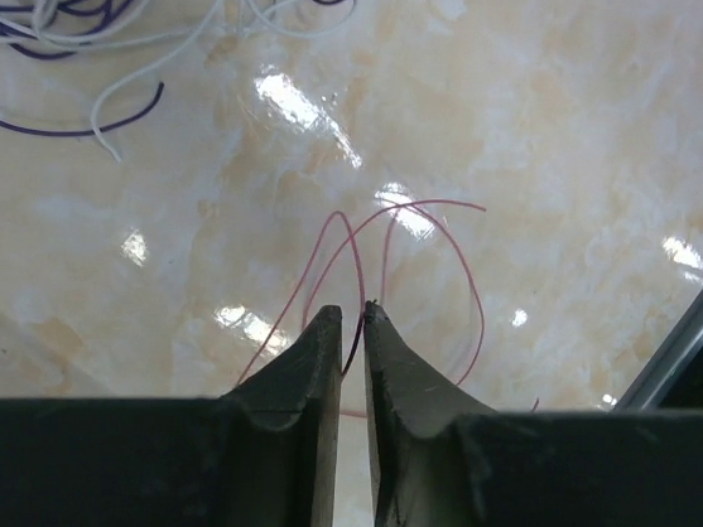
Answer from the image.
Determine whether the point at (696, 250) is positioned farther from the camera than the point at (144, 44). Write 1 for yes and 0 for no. 1
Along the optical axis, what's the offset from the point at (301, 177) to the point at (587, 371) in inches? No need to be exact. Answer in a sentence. I'd say 3 inches.
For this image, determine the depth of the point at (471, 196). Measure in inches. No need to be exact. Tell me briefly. Close to 10 inches.
